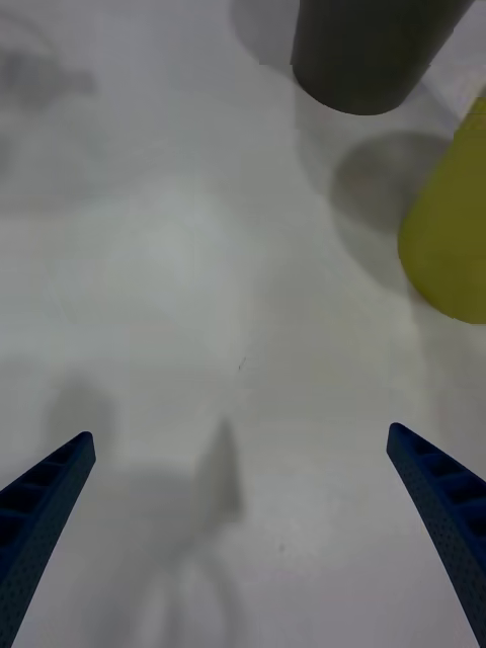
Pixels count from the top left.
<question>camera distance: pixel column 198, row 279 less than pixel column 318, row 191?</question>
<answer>yep</answer>
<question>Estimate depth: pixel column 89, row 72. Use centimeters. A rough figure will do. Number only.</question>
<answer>44</answer>
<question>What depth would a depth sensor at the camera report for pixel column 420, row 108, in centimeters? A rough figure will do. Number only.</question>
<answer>49</answer>
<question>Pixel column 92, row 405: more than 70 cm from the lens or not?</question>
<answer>nope</answer>
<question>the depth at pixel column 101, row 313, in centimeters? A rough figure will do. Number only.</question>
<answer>34</answer>
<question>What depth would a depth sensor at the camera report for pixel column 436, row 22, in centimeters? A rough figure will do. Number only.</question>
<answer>38</answer>
